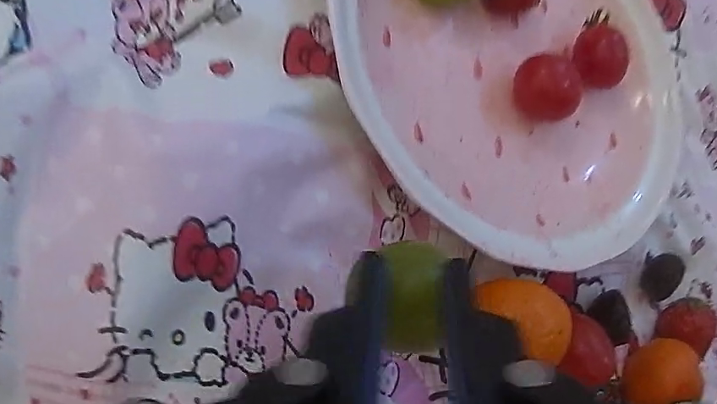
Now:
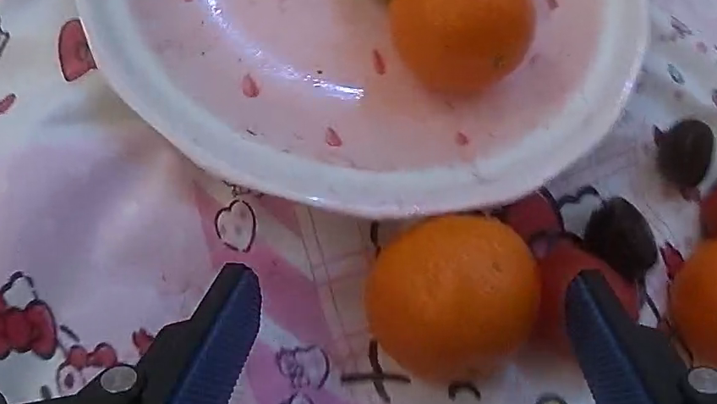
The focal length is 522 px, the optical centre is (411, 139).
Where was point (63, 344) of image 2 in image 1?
[239, 283]
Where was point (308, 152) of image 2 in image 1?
[456, 199]
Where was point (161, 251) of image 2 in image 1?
[337, 234]
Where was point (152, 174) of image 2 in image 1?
[344, 177]
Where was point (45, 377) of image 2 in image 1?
[213, 305]
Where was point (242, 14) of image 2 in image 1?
[420, 75]
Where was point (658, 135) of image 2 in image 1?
[648, 258]
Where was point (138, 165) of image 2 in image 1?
[336, 166]
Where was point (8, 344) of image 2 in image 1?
[193, 270]
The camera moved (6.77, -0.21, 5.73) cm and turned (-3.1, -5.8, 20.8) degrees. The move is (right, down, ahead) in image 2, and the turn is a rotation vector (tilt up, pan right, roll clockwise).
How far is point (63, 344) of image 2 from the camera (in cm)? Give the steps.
In image 1: (239, 283)
Lens distortion: too large to triangulate
Depth by eye ≈ 10.2 cm
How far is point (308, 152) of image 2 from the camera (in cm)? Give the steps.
In image 1: (456, 199)
Lens distortion: small
Without the rotation = (456, 199) rotated by (3.1, 5.8, -20.8) degrees = (522, 142)
Parallax in x = 522 - 308 = 214 px
Pixels from centre = 522 - 411 = 111 px
Depth = (focal length × move right - pixels from centre × move ahead) / parallax = (522 × 6.77 - 111 × 5.73) / 214 = (3533.94 - 636.03) / 214 = 2897.91 / 214 = 13.5 cm
